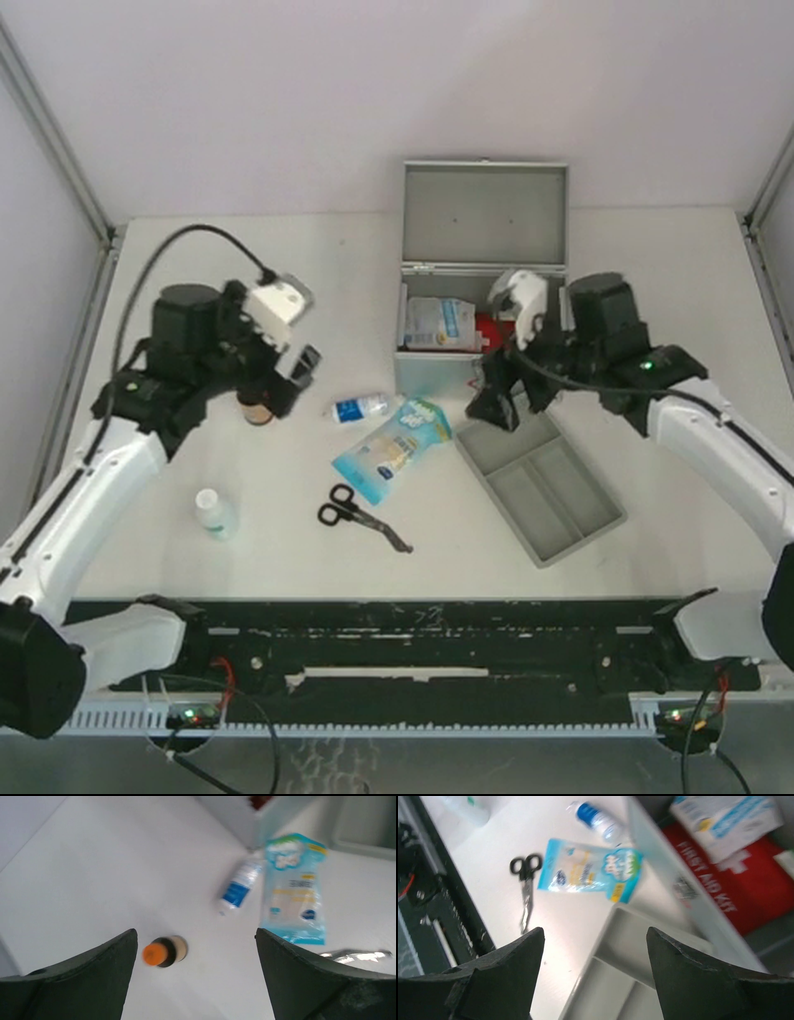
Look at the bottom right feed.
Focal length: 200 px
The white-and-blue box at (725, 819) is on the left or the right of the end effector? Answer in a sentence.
Horizontally, the white-and-blue box at (725, 819) is offset from the gripper to the right.
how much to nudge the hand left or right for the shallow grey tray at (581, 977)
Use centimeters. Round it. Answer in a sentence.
The arm's lateral step to align the jaws with the shallow grey tray at (581, 977) is 2 cm left.
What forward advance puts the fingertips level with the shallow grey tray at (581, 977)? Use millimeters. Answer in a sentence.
The fingertips would come level with the shallow grey tray at (581, 977) after a forward move of 26 mm.
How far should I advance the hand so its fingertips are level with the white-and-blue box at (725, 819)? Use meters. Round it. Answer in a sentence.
Along the tool axis, the white-and-blue box at (725, 819) sits beyond the tool tip by 0.16 m.
